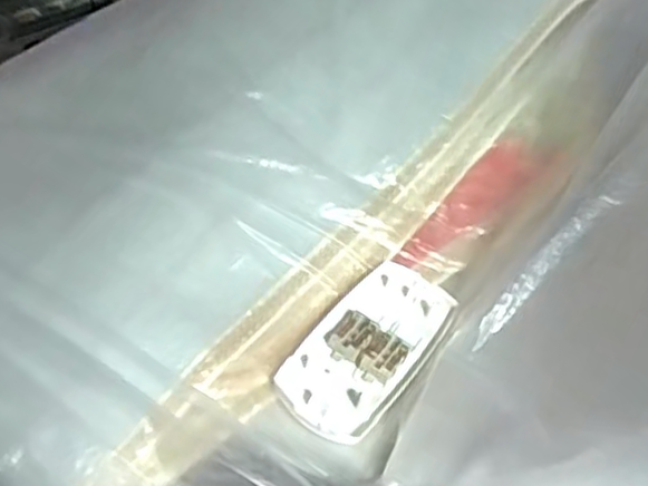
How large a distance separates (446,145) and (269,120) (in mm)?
113

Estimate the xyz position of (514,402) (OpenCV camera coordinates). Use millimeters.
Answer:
(87, 73, 352)

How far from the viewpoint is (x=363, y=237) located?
440 millimetres

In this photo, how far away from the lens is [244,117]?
0.456 metres

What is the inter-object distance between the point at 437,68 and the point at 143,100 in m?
0.193

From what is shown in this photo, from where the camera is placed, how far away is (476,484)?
32.8 centimetres

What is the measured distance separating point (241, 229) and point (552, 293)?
16.3 centimetres

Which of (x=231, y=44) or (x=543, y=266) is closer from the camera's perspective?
(x=543, y=266)

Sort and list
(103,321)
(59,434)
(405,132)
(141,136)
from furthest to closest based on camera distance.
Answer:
(405,132), (141,136), (103,321), (59,434)

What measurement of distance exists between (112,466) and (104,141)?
0.183m

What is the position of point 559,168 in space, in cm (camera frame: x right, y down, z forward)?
(14.8, -4.7, 48.8)

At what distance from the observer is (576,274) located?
1.254 ft

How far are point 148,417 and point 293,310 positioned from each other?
0.094 metres

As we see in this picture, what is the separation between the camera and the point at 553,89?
508 millimetres

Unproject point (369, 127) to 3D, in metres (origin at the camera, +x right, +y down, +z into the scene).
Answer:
(0.028, -0.071, 0.478)

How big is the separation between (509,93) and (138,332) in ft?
0.956

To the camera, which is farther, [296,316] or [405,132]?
[405,132]

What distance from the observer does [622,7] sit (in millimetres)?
513

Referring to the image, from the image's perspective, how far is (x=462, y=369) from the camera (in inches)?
14.82

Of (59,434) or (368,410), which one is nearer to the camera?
(59,434)

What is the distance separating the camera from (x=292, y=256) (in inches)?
16.31

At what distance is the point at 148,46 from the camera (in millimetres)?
481

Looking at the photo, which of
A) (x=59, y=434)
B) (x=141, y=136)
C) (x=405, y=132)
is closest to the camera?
(x=59, y=434)
